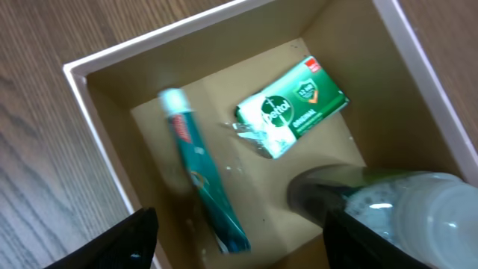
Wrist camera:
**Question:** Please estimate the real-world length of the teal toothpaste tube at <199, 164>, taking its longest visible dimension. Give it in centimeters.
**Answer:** 15cm.

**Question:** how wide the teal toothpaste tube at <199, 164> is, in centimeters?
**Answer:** 2cm.

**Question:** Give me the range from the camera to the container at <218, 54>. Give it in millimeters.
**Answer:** 186mm.

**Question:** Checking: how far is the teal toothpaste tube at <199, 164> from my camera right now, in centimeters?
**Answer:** 19cm.

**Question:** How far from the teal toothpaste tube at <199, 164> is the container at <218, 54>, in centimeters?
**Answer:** 9cm.

